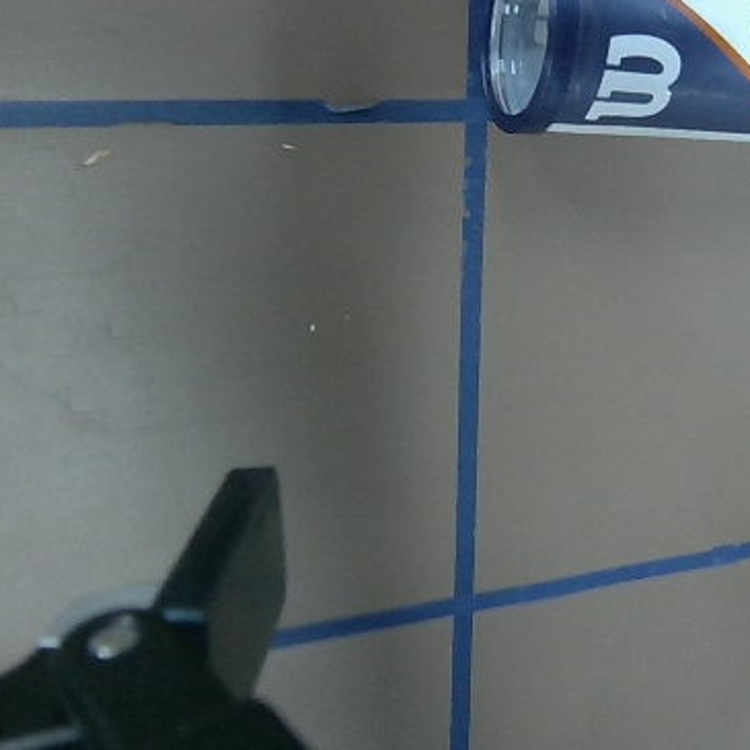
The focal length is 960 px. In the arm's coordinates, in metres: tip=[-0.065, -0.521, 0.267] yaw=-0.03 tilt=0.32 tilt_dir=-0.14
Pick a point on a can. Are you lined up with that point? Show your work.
Can: at (613, 40)
Where the gripper would land: (341, 205)
Error right in the image ≈ 0.089 m
Error up in the image ≈ 0.068 m
Image right, in the arm's axes = (cos(yaw), sin(yaw)) = (cos(-0.03), sin(-0.03)) = (1.000, -0.030)
Image up, in the arm's axes = (-sin(yaw), cos(yaw)) = (0.030, 1.000)
Move = error right × image right + error up × image up = 0.089 × (1.000, -0.030) + 0.068 × (0.030, 1.000) = (0.091, 0.065) m
Target = tip + move = (-0.065, -0.521) + (0.091, 0.065) = (0.026, -0.456) m
Distance to move = √(0.091² + 0.065²) = 0.112 m
Lined up (within 0.02 m)? 0.112 ≥ 0.02, so no
